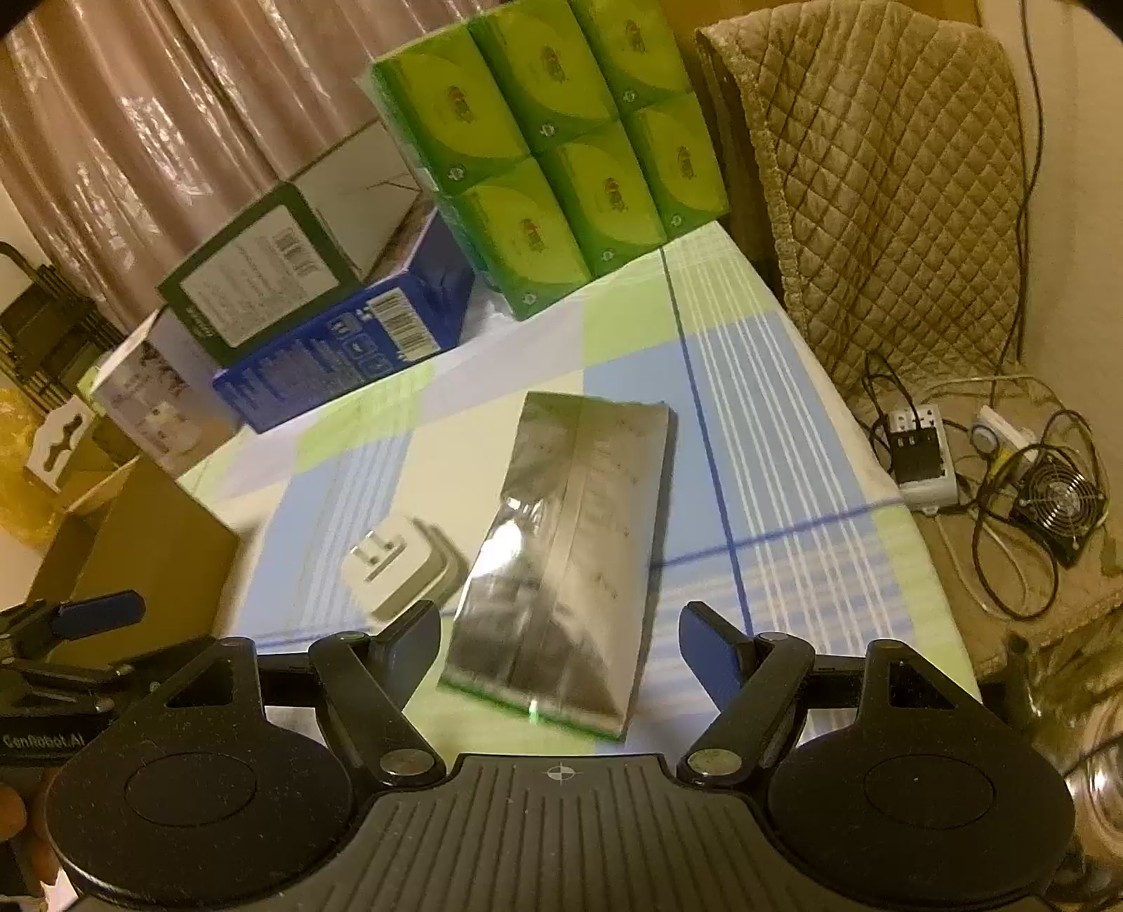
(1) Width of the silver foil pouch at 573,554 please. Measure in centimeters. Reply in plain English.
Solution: The span of the silver foil pouch at 573,554 from edge to edge is 7.8 centimeters.
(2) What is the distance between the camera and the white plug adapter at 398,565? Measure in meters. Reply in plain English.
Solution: In camera coordinates, the white plug adapter at 398,565 has a depth of 0.282 meters.
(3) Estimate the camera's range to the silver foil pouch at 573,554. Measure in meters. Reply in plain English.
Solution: Seen from the camera, the silver foil pouch at 573,554 lies at a depth of 0.228 meters.
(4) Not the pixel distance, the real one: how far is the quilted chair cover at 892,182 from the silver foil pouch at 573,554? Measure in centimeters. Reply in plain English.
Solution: Between the quilted chair cover at 892,182 and the silver foil pouch at 573,554, the distance is 54.8 centimeters.
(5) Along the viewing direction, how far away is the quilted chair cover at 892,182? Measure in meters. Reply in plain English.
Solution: Seen from the camera, the quilted chair cover at 892,182 lies at a depth of 0.420 meters.
